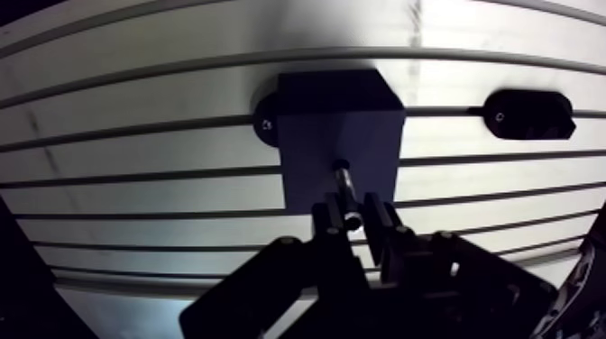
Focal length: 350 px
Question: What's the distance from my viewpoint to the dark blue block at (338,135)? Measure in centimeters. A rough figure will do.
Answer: 20 cm

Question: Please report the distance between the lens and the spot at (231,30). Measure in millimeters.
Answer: 227 mm

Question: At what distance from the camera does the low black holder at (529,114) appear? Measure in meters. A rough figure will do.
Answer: 0.23 m

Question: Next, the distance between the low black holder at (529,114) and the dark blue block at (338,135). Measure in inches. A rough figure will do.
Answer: 7 in

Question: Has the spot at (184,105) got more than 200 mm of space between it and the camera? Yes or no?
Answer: yes

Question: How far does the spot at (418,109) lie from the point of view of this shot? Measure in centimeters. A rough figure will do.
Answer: 27 cm

